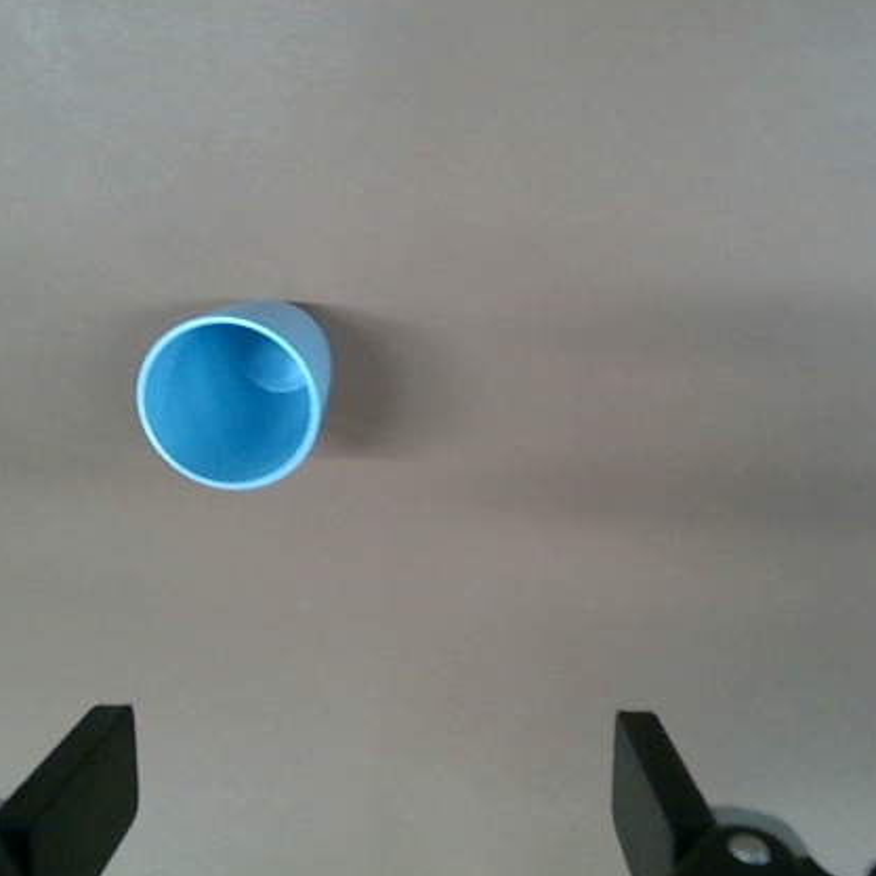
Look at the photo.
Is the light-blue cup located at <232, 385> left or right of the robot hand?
left
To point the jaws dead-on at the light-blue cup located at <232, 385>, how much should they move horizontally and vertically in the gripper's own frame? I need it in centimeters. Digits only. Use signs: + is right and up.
[-9.6, 5.3]
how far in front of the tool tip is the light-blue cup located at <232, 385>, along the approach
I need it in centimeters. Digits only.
28.2
